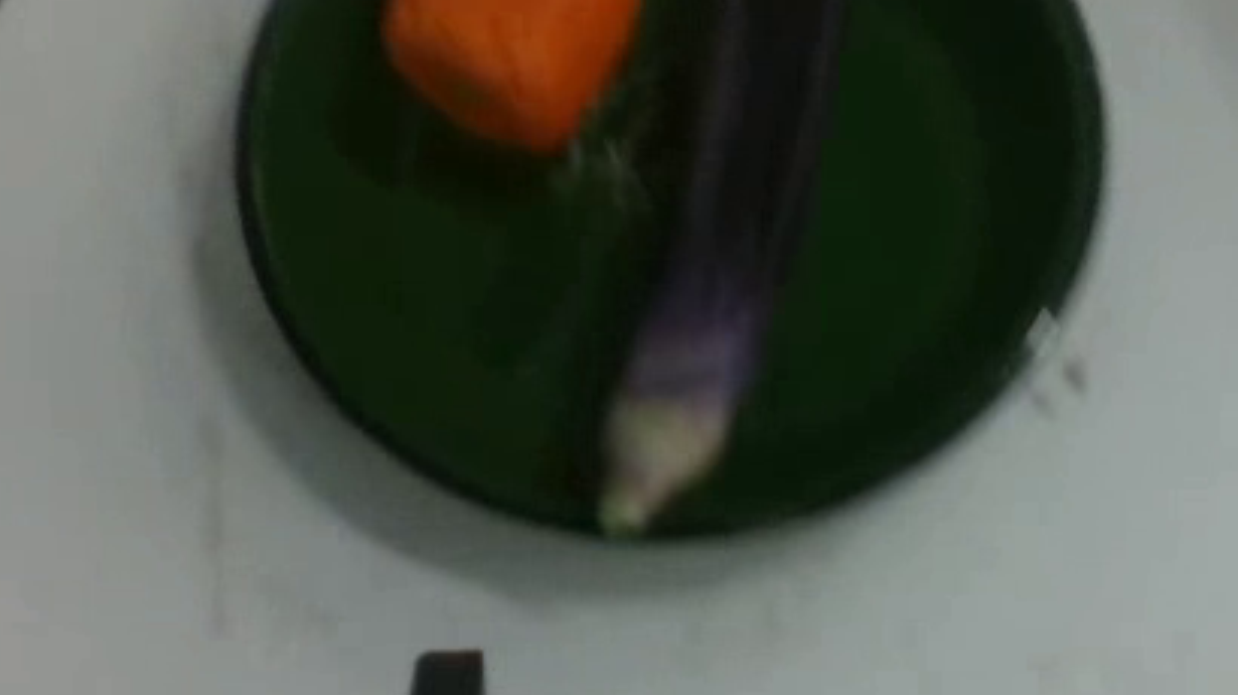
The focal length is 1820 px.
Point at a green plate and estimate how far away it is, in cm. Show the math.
Pixel: (454, 282)
Endpoints: (240, 148), (1100, 148)
Apparent size = 1100 − 240 = 860 px
Actual size ≈ 21.6 cm
Depth = focal length × actual size / apparent size = 1820 × 21.6 / 860 = 45.7 cm
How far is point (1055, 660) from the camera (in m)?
0.442
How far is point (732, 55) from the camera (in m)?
0.457
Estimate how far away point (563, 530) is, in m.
0.429
